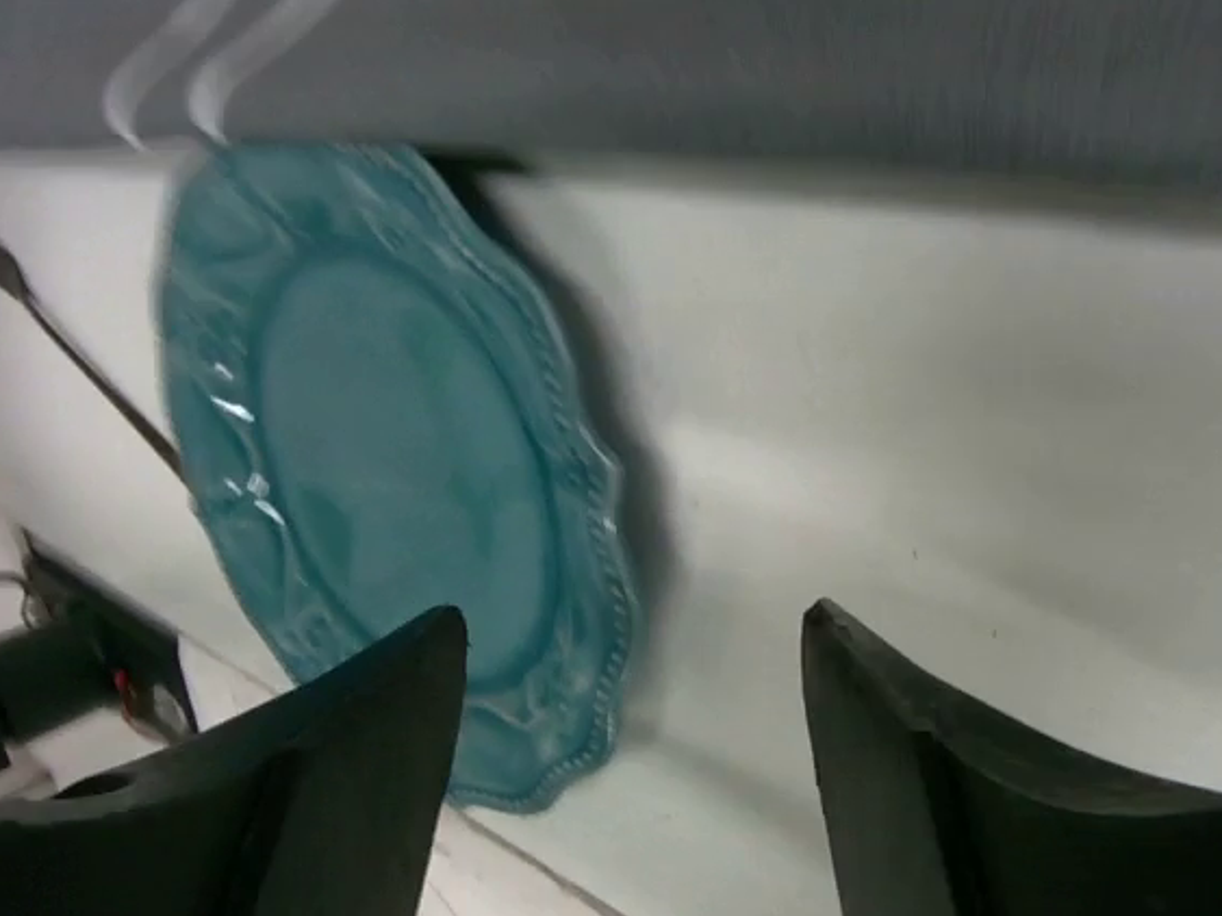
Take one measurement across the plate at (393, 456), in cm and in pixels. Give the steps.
Physical span ≈ 19.3 cm
Edge pixels: (263, 147), (539, 805)
Apparent span = √((539 - 263)² + (805 - 147)²) = 714 px
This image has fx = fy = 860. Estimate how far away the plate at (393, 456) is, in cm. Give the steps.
Distance = focal length · physical span / apparent span = 860 · 19.3 / 714 = 23.2 cm
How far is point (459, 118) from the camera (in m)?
0.186
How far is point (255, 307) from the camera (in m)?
0.259
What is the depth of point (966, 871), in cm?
6.9
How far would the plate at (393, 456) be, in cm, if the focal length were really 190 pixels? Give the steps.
Distance = focal length · physical span / apparent span = 190 · 19.3 / 714 = 5.1 cm
